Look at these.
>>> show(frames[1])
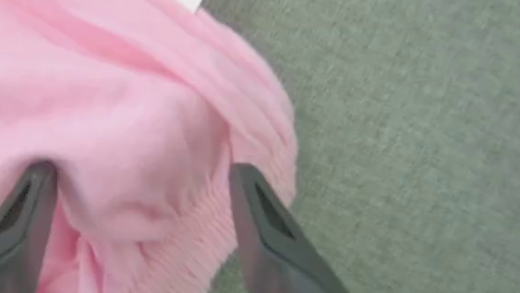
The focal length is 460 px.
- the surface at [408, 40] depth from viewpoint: 16 cm
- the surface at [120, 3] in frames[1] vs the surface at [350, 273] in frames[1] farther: the surface at [350, 273] in frames[1]
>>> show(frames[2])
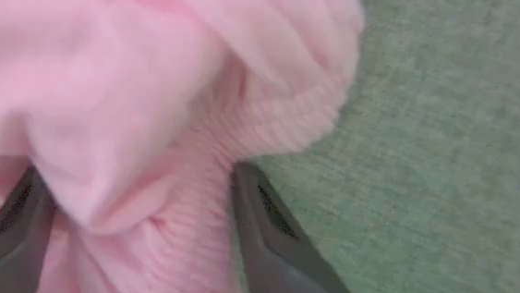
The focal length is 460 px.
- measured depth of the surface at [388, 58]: 10 cm
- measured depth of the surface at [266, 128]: 11 cm
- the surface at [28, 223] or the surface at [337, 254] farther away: the surface at [337, 254]
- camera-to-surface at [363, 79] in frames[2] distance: 11 cm
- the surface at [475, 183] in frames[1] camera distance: 15 cm
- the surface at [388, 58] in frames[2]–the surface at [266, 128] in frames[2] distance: 3 cm
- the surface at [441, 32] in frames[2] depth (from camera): 10 cm
